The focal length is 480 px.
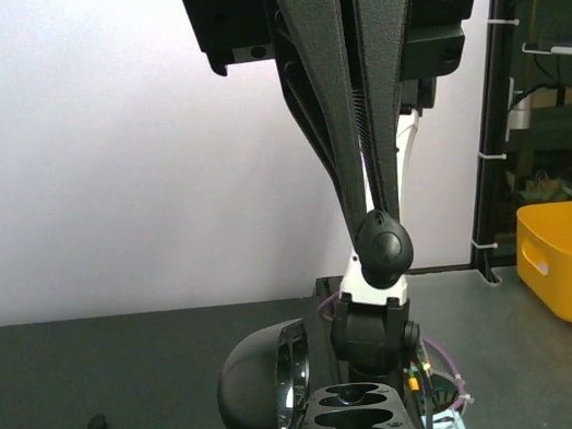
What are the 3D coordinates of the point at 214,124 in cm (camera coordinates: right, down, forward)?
(-10.4, -13.5, 73.7)

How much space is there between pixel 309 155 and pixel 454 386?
40.1 cm

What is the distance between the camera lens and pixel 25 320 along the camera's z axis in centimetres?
84.0

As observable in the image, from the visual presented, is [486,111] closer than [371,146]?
No

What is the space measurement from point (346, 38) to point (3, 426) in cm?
62.2

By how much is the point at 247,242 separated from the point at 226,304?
4.70 inches

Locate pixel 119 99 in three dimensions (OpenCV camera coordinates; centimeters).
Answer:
(-23.5, -16.5, 72.2)

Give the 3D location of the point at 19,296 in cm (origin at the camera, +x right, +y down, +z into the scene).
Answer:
(-42.1, 13.1, 82.5)

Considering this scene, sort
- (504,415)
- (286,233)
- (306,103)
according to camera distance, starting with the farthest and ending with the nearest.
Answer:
(286,233), (504,415), (306,103)

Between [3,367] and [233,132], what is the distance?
0.442 m

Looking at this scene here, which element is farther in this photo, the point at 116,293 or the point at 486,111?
the point at 116,293

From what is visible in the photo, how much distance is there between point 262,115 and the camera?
28.89 inches

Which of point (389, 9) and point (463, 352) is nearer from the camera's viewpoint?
point (389, 9)

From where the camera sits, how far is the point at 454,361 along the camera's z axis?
59.3 centimetres

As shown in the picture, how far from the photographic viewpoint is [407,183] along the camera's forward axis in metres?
0.777

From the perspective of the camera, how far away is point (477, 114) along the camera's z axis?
0.733 m

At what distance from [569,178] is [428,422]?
2.625 metres

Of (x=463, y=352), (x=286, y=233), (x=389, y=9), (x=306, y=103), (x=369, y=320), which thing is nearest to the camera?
(x=389, y=9)

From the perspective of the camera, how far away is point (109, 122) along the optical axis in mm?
734

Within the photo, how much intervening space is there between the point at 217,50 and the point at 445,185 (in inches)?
26.62

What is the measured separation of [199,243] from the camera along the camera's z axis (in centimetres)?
80.3

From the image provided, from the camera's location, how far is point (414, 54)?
0.164 metres

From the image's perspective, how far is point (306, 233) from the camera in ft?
2.634
